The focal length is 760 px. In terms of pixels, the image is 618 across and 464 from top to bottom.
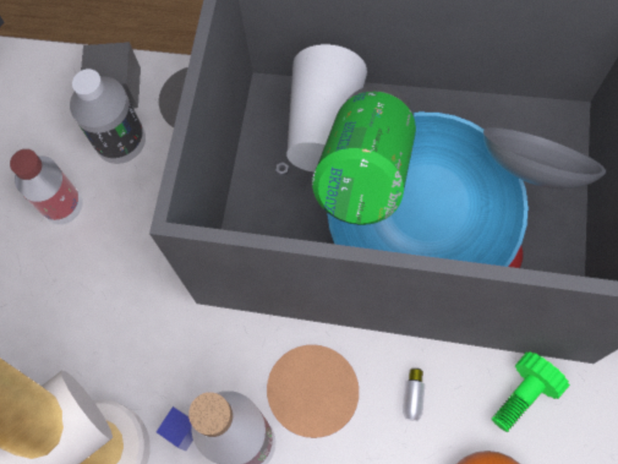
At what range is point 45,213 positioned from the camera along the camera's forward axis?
81.3 cm

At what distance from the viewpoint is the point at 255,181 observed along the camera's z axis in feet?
2.79

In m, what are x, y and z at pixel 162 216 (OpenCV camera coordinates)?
(-0.119, -0.013, 0.606)

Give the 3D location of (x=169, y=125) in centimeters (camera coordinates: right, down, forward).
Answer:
(-16.5, -12.7, 88.4)

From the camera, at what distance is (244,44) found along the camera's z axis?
828mm

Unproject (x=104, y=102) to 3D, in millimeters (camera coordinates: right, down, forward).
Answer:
(-214, -136, 773)

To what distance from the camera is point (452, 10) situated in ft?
2.45

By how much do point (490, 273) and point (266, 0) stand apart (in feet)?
1.21

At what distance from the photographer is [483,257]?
737mm

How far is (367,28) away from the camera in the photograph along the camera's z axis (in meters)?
0.79

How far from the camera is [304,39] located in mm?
824

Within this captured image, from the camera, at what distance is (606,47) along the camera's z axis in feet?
2.54

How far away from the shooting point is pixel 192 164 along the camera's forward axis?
0.67 metres
